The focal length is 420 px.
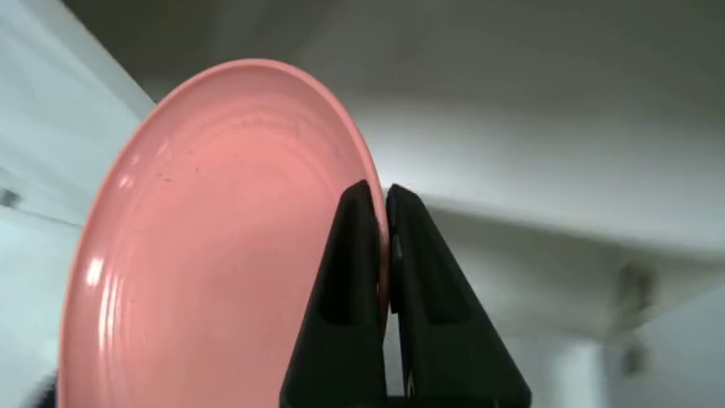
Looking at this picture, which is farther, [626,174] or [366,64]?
[366,64]

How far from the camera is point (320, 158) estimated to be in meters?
0.141

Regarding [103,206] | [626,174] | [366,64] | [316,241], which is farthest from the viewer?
[366,64]

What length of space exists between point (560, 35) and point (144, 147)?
0.284 meters

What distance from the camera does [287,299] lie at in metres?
0.143

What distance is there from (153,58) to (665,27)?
0.459m

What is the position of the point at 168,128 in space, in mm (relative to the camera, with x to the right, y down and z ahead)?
(-85, -33, 178)

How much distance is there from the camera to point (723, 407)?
26.1 cm

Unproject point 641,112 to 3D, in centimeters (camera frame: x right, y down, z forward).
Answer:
(17.5, -5.7, 26.6)

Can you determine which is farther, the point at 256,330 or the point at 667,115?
the point at 667,115

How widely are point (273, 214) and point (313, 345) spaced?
0.083 meters

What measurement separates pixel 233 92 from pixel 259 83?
0.54 inches

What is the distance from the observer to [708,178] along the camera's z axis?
0.793 ft

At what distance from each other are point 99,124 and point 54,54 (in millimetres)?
71

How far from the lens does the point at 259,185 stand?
156 mm

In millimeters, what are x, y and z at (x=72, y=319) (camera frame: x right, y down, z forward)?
(-129, 52, 180)

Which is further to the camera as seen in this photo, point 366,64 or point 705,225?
point 366,64

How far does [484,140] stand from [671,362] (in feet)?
0.750

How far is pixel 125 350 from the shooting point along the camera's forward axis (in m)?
0.175

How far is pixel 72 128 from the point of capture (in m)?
0.304

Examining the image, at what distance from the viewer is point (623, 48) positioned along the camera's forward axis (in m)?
0.286

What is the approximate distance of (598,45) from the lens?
292 millimetres

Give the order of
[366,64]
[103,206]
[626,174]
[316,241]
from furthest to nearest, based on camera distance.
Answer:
[366,64], [626,174], [103,206], [316,241]
